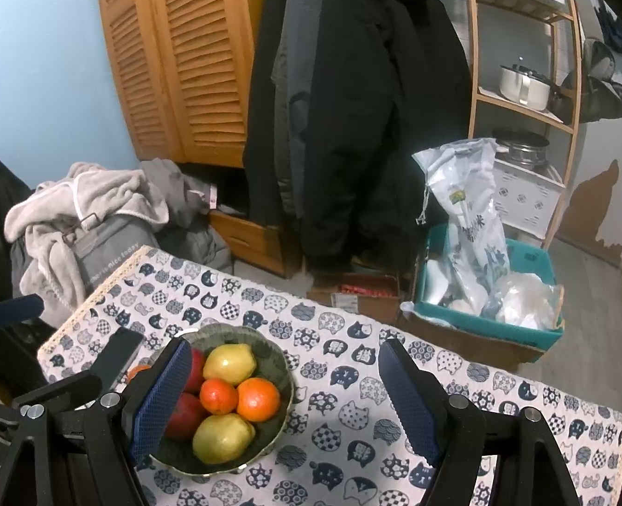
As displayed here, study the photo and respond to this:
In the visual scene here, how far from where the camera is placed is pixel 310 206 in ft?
2.033

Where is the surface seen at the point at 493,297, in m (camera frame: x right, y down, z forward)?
(0.386, 0.086, 0.509)

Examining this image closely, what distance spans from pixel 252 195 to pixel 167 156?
1.674ft

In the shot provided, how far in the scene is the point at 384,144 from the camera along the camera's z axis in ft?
1.814

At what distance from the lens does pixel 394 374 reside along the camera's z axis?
9.8 cm

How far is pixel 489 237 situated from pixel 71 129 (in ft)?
4.730

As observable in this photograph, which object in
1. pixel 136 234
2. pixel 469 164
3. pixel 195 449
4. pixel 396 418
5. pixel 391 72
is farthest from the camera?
pixel 136 234

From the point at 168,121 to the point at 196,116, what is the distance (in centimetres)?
16.0

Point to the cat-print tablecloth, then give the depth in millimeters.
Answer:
[344, 413], 330 millimeters

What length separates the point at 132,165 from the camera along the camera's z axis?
1.089 meters

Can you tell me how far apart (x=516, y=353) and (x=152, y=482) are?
699 millimetres

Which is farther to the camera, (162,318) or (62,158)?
(62,158)

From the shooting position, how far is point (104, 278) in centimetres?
56.6

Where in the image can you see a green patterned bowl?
[272,355]

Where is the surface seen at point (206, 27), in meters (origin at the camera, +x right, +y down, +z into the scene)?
(-0.261, -0.621, 0.559)

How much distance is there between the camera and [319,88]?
0.489m

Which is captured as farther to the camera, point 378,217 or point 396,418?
point 378,217

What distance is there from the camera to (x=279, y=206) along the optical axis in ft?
2.384

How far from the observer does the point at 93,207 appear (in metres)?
0.521
